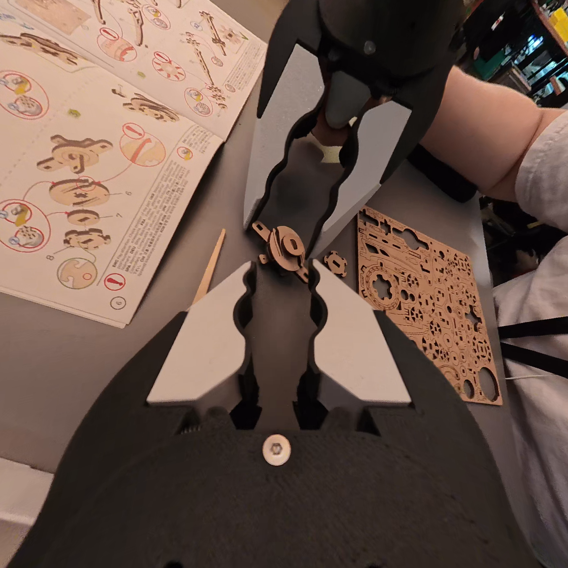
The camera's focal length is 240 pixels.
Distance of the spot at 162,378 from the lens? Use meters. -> 0.069 m
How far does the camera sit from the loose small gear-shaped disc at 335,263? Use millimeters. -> 194 mm
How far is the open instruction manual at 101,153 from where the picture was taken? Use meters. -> 0.125 m
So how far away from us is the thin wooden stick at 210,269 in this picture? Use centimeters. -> 14.3 cm
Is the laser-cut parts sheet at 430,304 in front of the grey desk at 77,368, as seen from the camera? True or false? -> false
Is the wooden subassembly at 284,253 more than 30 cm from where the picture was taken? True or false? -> false
